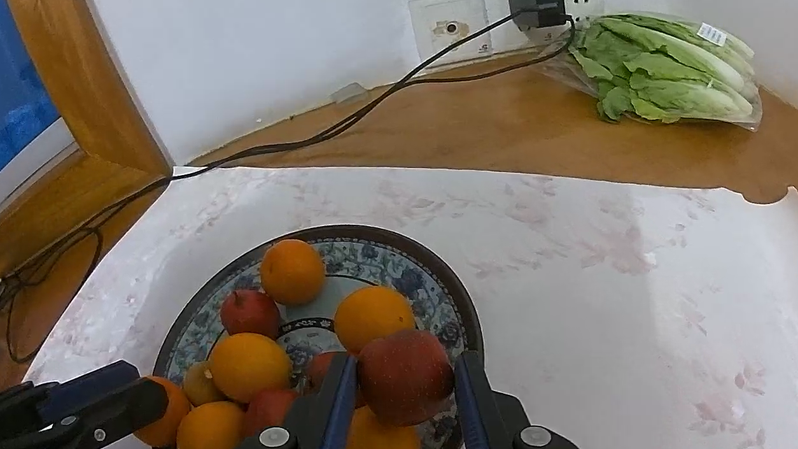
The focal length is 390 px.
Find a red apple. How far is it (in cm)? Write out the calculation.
Location: (403, 376)
Edges: (390, 334), (420, 424)
Apparent size = sqrt((420 - 390)^2 + (424 - 334)^2) = 95 px
Physical size: about 3.0 cm
Distance = focal length * physical size / apparent size = 390 * 3.0 / 95 = 12.3 cm
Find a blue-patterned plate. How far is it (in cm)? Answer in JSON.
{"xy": [445, 293], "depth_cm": 18.5}
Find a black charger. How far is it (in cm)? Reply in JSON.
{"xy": [534, 6], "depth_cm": 32.8}
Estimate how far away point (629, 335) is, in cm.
16.2
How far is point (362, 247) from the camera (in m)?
0.22
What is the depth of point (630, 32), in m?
0.28
